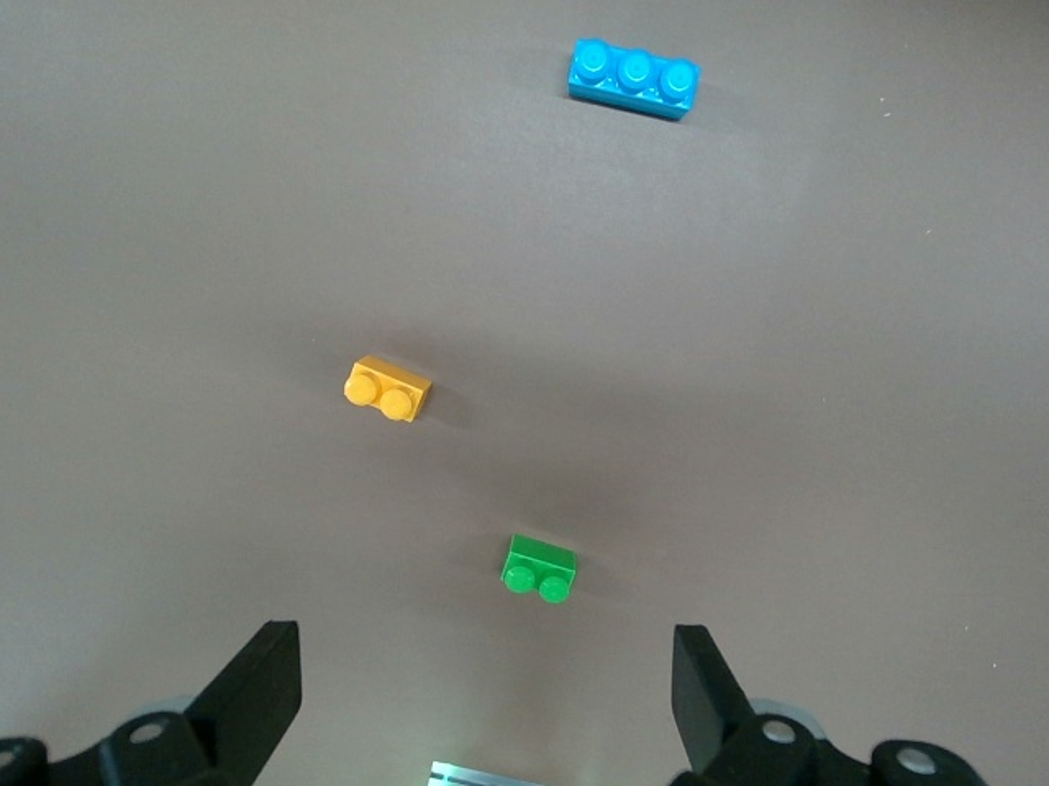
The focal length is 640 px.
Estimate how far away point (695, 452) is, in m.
0.58
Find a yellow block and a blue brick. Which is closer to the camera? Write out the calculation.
Yellow block: pixel (377, 383), depth ≈ 53.2 cm
Blue brick: pixel (635, 81), depth ≈ 45.9 cm
Depths: 45.9 < 53.2
Closer: blue brick
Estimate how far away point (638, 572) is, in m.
0.61
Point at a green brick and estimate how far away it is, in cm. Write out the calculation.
Pixel: (541, 565)
Edge pixels: (507, 559), (572, 580)
Size in the image = √((572 − 507)² + (580 − 559)²) = 68 px
Real size ≈ 6.3 cm
Distance = focal length × real size ÷ size in the image = 640 × 6.3 ÷ 68 = 59.3 cm
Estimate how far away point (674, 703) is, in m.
0.20
